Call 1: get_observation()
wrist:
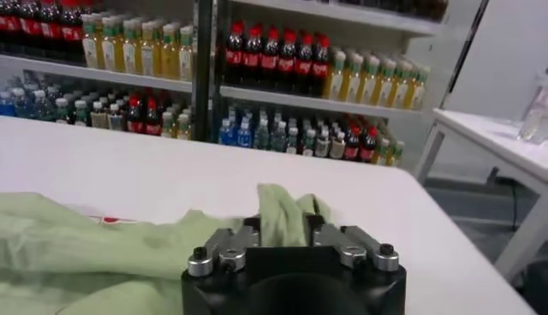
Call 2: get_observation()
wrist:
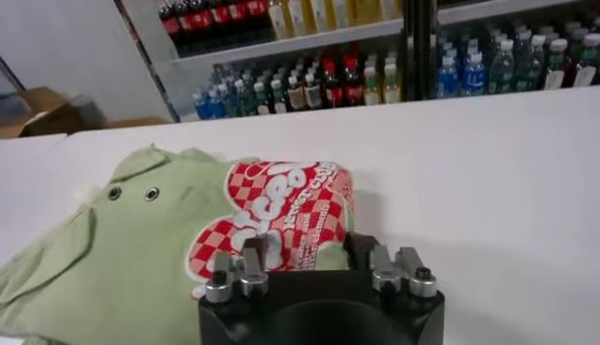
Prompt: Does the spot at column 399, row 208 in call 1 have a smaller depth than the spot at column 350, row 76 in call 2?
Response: yes

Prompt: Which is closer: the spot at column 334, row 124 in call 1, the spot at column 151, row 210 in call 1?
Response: the spot at column 151, row 210 in call 1

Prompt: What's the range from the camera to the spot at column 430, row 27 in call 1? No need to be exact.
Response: approx. 111 cm

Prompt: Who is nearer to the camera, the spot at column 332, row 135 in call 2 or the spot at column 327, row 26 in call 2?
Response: the spot at column 332, row 135 in call 2

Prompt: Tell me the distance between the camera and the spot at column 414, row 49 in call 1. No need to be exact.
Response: approx. 139 cm

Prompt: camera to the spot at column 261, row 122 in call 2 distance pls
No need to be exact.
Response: approx. 43 cm

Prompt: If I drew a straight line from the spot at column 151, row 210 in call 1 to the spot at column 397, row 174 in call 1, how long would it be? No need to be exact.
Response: approx. 40 cm

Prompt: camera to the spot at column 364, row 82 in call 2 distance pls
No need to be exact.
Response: approx. 111 cm

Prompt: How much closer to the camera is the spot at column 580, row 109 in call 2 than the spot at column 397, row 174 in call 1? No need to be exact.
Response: 21 cm

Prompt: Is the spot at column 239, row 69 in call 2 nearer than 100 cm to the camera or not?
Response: no

